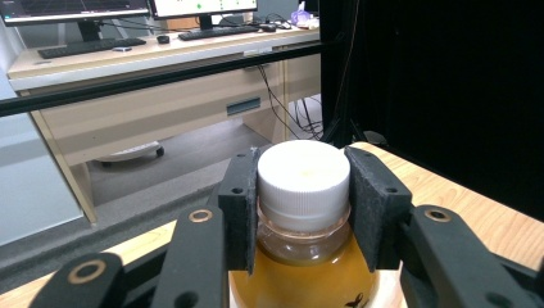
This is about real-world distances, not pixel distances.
* **distance from the spot at pixel <499, 131> to the spot at pixel <442, 58>:** 15.4 inches
* **the spot at pixel <121, 58> depth:** 45.3 inches
* **estimated 3D distance, the spot at pixel <178, 68> to the spot at pixel <121, 58>:** 12.8 inches
* **the spot at pixel <471, 170> to the spot at pixel <311, 46> straight line:** 36.9 inches
* **distance camera to the spot at pixel <513, 125>:** 42.7 inches
* **the spot at pixel <311, 46> depth:** 50.3 inches
